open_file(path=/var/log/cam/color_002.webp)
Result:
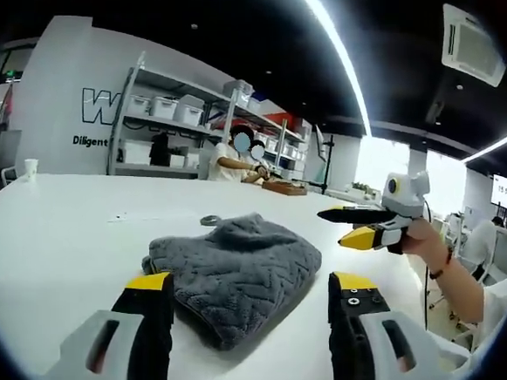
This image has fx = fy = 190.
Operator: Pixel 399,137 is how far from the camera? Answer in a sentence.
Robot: The distance between the lens and pixel 399,137 is 397.0 centimetres.
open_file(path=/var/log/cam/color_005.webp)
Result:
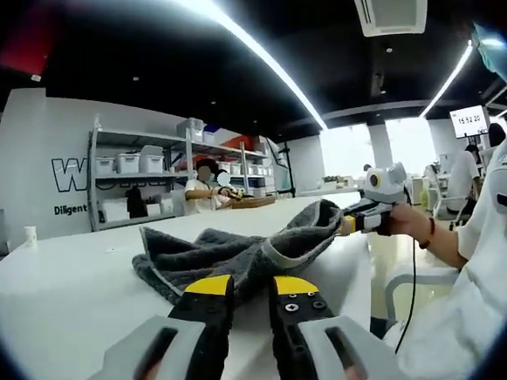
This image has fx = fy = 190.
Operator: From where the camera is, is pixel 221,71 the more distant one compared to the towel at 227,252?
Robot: yes
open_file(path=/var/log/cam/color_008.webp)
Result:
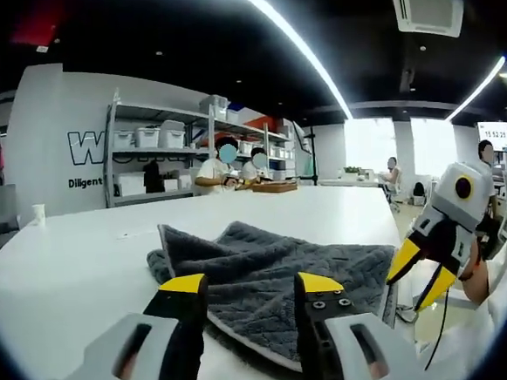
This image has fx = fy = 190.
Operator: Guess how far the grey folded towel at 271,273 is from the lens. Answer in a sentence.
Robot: The camera is separated from the grey folded towel at 271,273 by 22.2 centimetres.
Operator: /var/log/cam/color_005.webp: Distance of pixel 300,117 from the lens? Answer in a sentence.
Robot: The z-distance from the camera to pixel 300,117 is 473.4 centimetres.
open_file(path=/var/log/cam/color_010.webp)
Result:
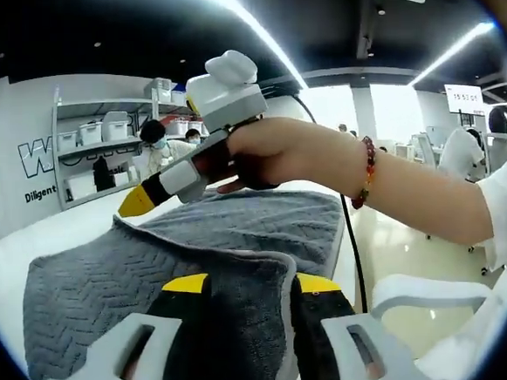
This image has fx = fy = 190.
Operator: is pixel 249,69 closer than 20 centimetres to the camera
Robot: yes
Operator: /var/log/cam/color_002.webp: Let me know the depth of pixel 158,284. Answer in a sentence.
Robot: Measured from the camera, pixel 158,284 is 8.1 centimetres away.
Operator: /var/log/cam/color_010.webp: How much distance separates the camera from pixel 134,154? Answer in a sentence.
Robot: Looking through the camera, pixel 134,154 is about 147.7 centimetres away.
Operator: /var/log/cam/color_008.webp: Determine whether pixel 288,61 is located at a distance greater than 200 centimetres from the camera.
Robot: yes
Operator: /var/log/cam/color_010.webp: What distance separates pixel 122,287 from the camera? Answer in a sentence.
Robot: The image puts pixel 122,287 at a depth of 14.2 centimetres.
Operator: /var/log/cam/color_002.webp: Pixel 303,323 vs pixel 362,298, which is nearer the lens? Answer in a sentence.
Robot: Between pixel 303,323 and pixel 362,298, the lens is nearest to pixel 362,298.
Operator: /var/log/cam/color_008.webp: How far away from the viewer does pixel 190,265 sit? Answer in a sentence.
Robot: Along the camera's viewing axis, pixel 190,265 is 20.8 centimetres out.
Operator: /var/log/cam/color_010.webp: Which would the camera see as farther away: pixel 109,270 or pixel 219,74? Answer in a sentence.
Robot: Between pixel 219,74 and pixel 109,270, the one that lies farther from the camera is pixel 109,270.
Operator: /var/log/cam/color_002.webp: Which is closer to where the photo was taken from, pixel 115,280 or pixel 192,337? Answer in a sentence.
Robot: Comparing pixel 115,280 with pixel 192,337, the nearer to the camera is pixel 192,337.
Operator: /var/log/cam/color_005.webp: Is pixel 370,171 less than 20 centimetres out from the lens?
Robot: no
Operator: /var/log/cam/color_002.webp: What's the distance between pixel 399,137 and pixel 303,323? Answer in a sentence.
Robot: The straight-line distance between pixel 399,137 and pixel 303,323 is 588.7 centimetres.
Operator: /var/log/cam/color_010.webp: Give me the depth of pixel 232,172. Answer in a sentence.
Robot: The camera's distance to pixel 232,172 comes out to 19.0 centimetres.
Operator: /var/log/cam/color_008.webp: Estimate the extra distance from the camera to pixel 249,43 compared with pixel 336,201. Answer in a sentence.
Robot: The distance from the camera to pixel 249,43 exceeds that to pixel 336,201 by 114.9 centimetres.
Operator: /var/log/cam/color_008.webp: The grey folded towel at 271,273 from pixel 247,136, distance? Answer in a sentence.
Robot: The distance from the grey folded towel at 271,273 to pixel 247,136 is 401.3 centimetres.
